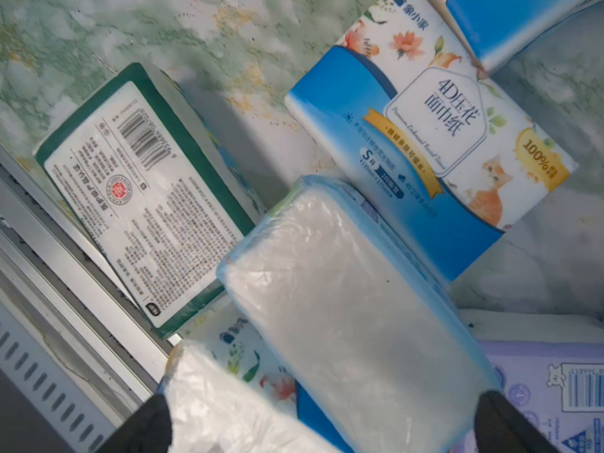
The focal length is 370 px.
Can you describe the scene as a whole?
Several plastic-wrapped packs, at least one of them tissues, lie scattered on a marble-patterned surface, some overlapping. Metal rails and a grey slotted part run along the left side. Dark gripper tips show at the bottom of the view.
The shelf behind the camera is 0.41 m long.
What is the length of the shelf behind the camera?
0.41 m
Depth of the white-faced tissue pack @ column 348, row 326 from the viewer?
136 mm
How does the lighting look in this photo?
The lighting is uneven and rather dim towards the edges, with some glare on the shiny plastic wrapping.
